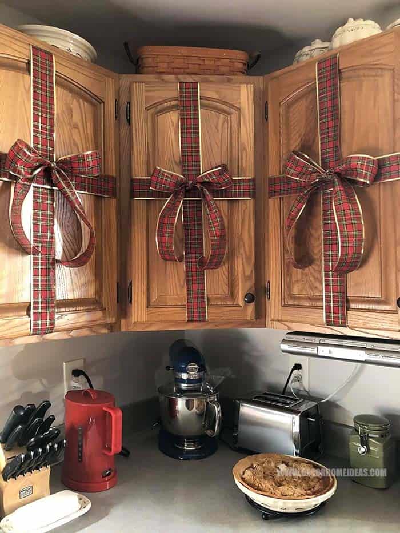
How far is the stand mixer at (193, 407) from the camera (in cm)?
151.5
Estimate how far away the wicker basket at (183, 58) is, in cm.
137.9
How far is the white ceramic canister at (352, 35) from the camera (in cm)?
122.9
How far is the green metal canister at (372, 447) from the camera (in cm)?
131.4
